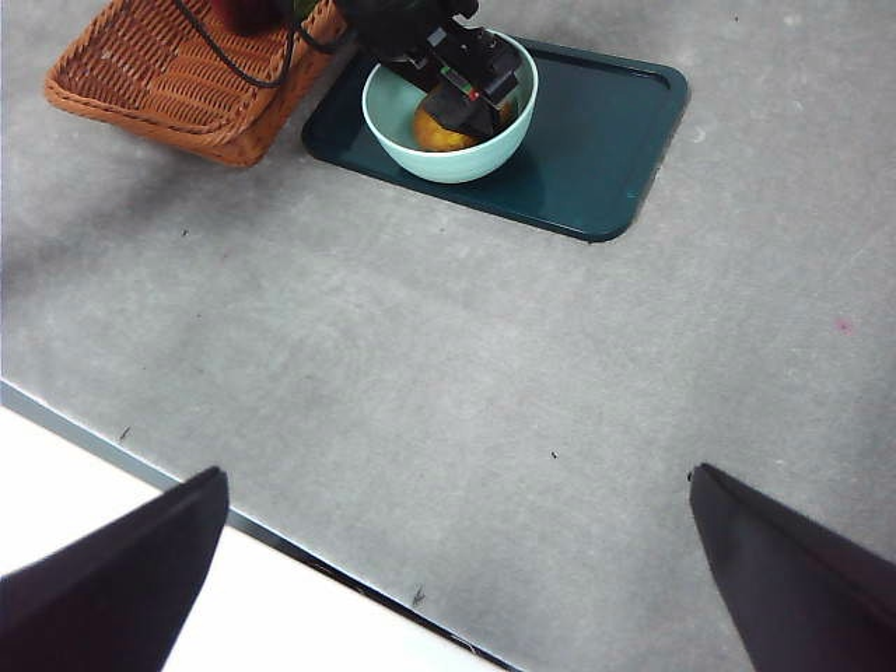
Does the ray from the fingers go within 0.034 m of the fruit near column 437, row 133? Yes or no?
no

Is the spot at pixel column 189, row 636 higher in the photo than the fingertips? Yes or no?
No.

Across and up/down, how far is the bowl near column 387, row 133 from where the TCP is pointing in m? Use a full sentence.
Aiming the tool tip at the bowl near column 387, row 133 without moving forward requires 0.050 m left and 0.043 m up.

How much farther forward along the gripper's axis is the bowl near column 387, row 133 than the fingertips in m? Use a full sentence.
In the pointing direction, the distance still to close between the jaws and the bowl near column 387, row 133 is 0.354 m.

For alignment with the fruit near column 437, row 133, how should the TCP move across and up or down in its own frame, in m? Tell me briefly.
Move 0.015 m left and 0.043 m up.

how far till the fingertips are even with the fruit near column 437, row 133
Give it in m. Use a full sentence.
Depth-wise, along the approach, the fruit near column 437, row 133 lies in front of the fingers by 0.353 m.

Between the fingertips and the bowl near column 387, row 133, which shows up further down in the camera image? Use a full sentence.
In the camera image, the fingertips appear further down.

